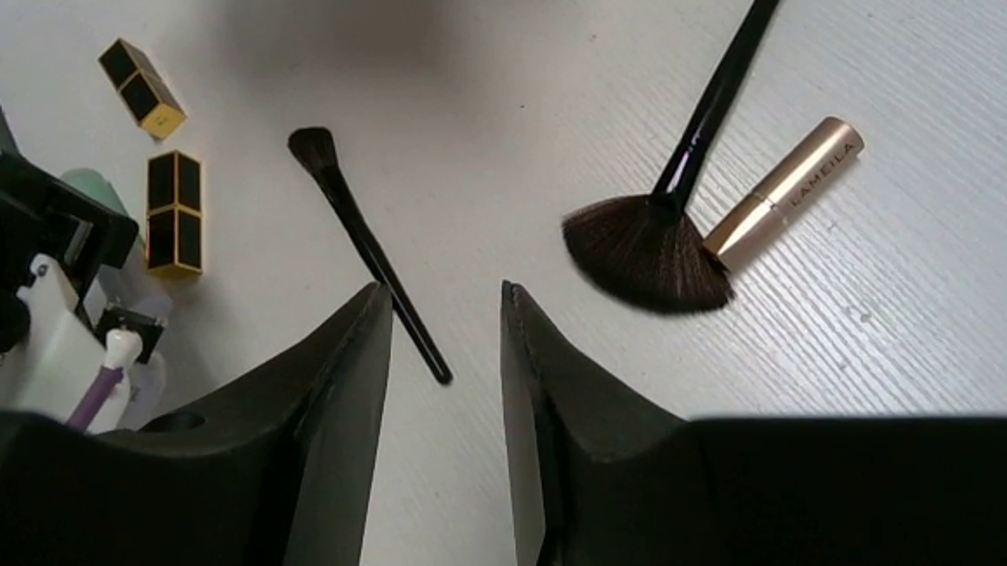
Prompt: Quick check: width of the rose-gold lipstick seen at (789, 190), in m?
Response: About 0.019 m across.

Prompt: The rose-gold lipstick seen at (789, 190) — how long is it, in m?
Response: Maybe 0.080 m.

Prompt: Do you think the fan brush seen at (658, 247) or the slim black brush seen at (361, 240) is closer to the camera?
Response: The fan brush is the nearer one.

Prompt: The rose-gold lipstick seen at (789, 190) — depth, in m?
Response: It's about 0.291 m away.

